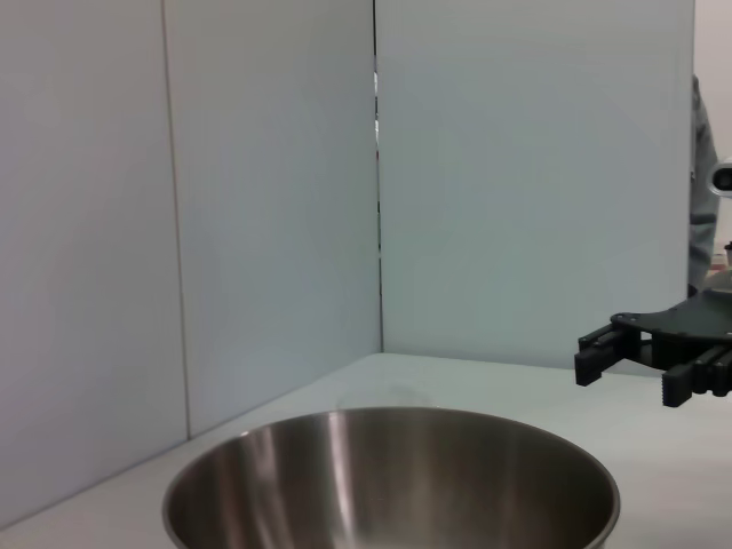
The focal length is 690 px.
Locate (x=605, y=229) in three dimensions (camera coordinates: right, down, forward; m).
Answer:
(0.300, -0.058, 0.851)

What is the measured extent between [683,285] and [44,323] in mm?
682

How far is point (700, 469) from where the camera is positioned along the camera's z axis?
1.839 feet

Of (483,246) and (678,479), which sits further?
(483,246)

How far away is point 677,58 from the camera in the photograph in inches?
31.37

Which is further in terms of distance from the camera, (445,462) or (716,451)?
(716,451)

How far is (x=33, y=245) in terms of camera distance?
51.3 cm

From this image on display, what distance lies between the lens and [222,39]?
0.686 meters

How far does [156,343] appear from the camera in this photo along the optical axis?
62.0cm

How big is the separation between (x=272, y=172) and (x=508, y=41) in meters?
0.353

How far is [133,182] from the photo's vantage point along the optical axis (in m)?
0.592

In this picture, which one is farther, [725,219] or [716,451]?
[725,219]

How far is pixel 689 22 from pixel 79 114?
0.654 m

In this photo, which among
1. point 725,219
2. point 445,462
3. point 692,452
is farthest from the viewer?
point 725,219

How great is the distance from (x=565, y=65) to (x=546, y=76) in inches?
0.98

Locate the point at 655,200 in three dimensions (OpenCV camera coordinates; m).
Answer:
(0.349, -0.090, 0.823)

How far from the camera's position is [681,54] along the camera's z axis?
0.794 meters

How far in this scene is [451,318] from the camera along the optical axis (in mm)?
951

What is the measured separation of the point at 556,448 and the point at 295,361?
0.446m

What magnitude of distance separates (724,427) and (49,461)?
1.920 ft

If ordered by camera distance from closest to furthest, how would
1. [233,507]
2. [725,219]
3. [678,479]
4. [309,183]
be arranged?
[233,507] → [678,479] → [309,183] → [725,219]

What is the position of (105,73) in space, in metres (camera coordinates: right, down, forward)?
(-0.203, -0.164, 0.565)

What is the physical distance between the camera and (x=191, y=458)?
0.619m
